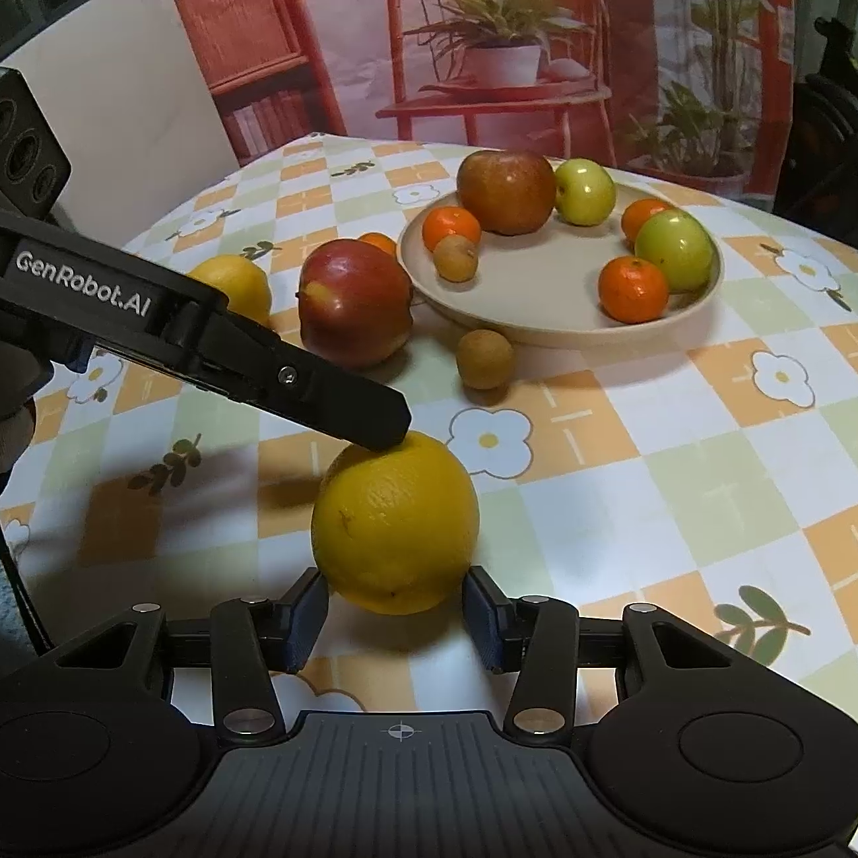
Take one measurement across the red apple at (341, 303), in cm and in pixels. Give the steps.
Real size ~ 5.4 cm
Opposite edges: (298, 304), (409, 302)
Size in pixels = sqrt((409 - 298)**2 + (304 - 302)**2) = 111 px
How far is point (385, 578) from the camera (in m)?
0.124
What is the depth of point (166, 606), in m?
0.194
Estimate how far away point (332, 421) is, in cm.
13.6
